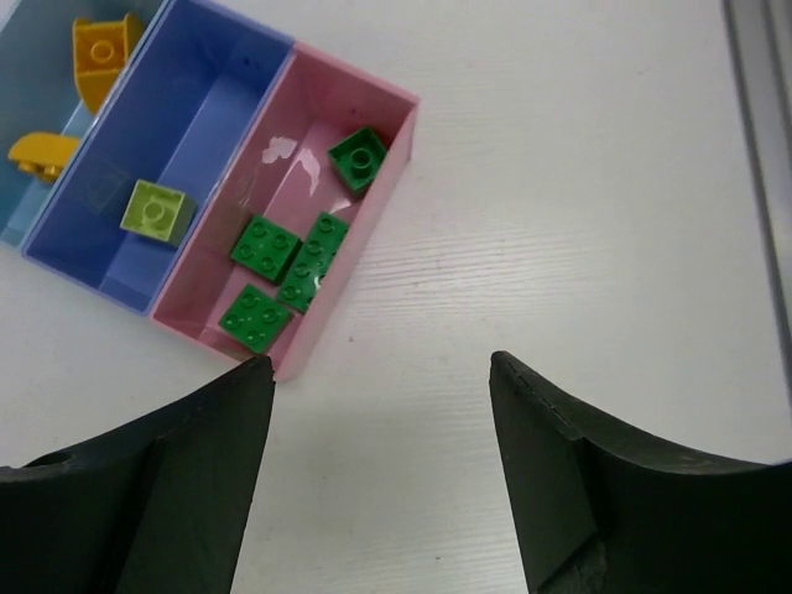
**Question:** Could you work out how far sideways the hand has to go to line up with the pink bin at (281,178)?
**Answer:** Left by 7.1 cm.

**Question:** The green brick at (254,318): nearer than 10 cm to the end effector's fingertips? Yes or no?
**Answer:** No.

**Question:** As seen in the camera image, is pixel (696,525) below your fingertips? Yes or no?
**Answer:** Yes.

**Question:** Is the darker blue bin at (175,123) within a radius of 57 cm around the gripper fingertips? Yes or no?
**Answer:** Yes.

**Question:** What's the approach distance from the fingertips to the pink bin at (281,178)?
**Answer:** 18.7 cm.

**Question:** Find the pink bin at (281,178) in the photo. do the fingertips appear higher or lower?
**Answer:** Lower.

